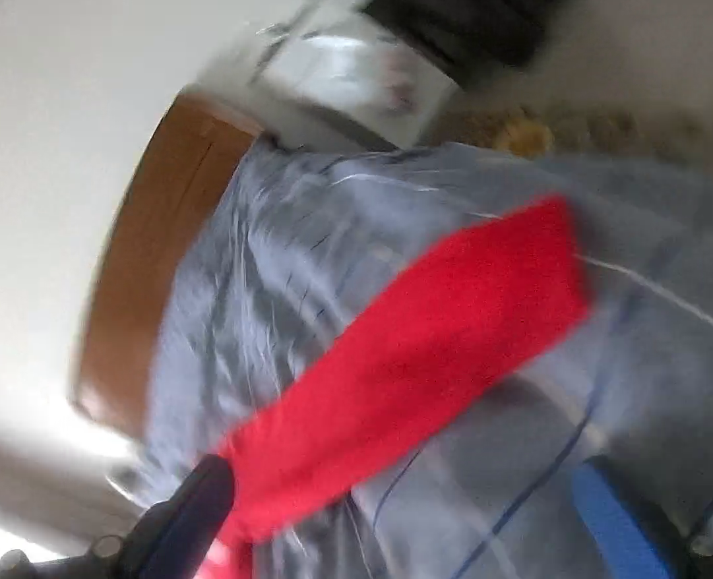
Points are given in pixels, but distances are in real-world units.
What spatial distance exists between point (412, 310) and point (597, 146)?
1012 mm

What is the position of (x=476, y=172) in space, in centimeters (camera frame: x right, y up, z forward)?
(6.8, 6.9, 22.3)

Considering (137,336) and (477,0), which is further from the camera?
(137,336)

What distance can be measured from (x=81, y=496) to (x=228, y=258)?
6.492ft

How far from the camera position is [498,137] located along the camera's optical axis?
1293 millimetres

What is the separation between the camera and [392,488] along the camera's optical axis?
0.16 meters

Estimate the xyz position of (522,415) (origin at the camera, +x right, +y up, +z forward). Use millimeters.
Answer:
(54, -40, 120)

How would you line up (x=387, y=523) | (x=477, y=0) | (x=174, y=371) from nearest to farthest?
(x=387, y=523) → (x=477, y=0) → (x=174, y=371)

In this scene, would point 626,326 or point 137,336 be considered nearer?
point 626,326

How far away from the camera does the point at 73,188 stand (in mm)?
1625

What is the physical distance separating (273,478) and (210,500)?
217 mm

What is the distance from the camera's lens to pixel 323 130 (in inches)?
73.47

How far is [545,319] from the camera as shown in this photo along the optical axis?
0.12 metres

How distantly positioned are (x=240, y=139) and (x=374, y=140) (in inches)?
23.36

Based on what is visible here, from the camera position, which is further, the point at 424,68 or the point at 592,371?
the point at 424,68

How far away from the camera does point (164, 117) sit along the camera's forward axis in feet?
5.24

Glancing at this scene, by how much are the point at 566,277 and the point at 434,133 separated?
5.721 ft

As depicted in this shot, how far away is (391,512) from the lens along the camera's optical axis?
154mm

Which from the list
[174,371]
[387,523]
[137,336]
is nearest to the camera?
[387,523]

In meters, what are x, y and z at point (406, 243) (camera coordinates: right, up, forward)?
(0.028, 0.026, 0.231)

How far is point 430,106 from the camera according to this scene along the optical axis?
1.55 meters

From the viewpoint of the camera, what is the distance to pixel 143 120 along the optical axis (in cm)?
163.6

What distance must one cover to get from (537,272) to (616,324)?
0.120ft
